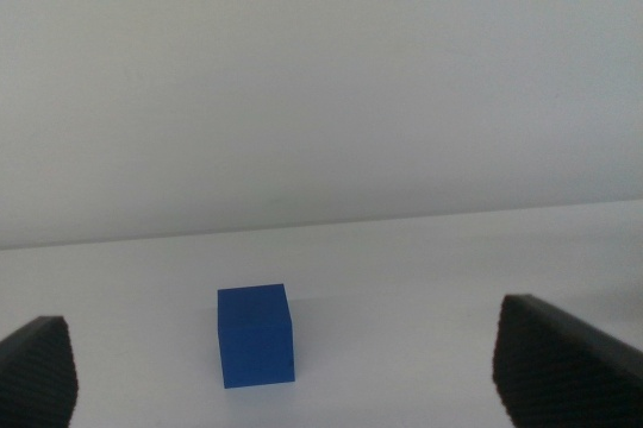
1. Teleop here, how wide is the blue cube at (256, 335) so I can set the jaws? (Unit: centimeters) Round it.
5 cm
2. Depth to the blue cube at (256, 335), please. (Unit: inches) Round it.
14 in
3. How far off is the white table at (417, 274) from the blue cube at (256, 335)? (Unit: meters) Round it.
0.20 m
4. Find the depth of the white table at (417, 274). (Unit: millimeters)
494 mm
